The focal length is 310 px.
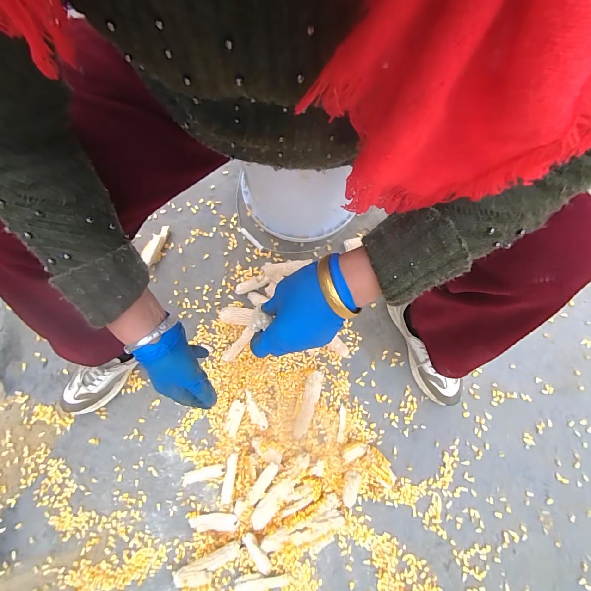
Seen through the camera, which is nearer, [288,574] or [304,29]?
[304,29]

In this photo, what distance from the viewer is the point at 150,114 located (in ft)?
1.304

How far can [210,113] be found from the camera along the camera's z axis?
1.019 ft

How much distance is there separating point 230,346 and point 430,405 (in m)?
0.469

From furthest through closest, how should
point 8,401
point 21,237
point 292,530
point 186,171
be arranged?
point 8,401 → point 292,530 → point 186,171 → point 21,237

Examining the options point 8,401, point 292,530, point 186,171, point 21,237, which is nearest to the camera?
point 21,237

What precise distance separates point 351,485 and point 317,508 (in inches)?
3.22

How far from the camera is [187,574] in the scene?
0.605m

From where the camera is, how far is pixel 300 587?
0.620 meters

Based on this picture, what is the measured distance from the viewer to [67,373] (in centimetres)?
72.0

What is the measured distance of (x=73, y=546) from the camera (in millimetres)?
652

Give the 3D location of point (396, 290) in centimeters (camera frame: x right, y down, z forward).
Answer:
(8.5, -0.5, 26.5)

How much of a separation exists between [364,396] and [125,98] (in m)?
0.672

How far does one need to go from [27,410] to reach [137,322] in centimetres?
63.5

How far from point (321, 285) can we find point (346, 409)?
0.499 m

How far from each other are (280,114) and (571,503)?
914 millimetres

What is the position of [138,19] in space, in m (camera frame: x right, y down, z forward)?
(-0.090, -0.158, 0.179)

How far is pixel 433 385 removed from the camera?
67.1cm

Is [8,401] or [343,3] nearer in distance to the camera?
[343,3]

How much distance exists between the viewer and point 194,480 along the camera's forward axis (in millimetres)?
667

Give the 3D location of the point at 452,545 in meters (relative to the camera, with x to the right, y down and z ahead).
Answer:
(0.320, 0.509, 0.635)

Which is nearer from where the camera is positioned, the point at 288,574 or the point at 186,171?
the point at 186,171

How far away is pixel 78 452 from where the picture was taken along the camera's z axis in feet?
2.267
